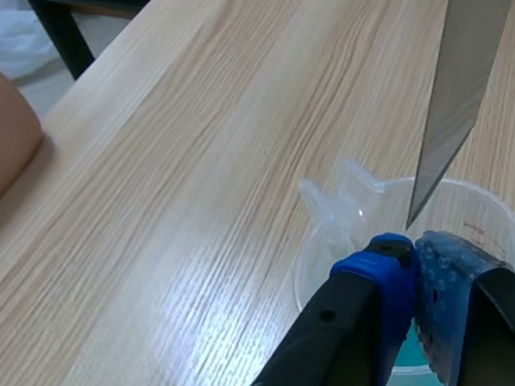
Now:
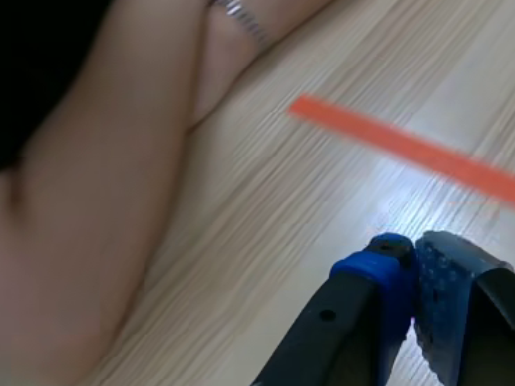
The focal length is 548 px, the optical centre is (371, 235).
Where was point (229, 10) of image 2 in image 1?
out of view
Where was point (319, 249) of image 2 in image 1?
out of view
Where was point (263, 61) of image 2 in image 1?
out of view
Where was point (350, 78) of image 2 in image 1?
out of view
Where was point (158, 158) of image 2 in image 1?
out of view
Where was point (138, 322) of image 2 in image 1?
out of view
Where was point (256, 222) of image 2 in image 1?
out of view
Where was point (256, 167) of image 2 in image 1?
out of view
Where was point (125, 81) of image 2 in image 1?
out of view
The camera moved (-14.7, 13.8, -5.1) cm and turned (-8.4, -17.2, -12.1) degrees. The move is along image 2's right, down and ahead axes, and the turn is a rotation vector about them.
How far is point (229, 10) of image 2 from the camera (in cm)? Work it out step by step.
In image 1: out of view, so can't triangulate
Depth by eye ≈ 40.1 cm
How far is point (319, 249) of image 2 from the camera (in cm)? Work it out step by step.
In image 1: out of view, so can't triangulate
Depth by eye ≈ 32.8 cm
